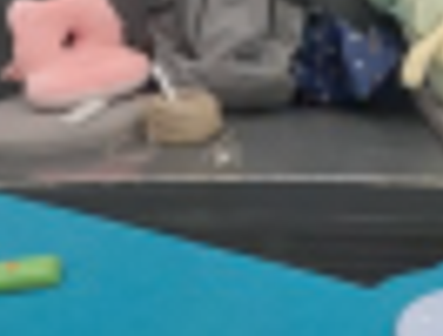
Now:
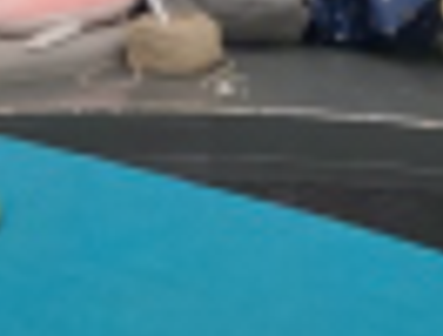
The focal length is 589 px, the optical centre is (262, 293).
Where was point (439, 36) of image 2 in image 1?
[409, 93]
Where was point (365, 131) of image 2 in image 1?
[331, 190]
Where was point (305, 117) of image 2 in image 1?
[283, 182]
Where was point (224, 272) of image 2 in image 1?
[212, 306]
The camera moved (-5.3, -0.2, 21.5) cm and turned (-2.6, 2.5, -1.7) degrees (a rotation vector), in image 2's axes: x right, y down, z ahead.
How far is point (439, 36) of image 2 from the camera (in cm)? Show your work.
In image 1: (409, 93)
Lens distortion: too large to triangulate
Depth by eye ~ 113.1 cm
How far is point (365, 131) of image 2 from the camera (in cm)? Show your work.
In image 1: (331, 190)
Lens distortion: too large to triangulate
Depth by eye ~ 71.0 cm
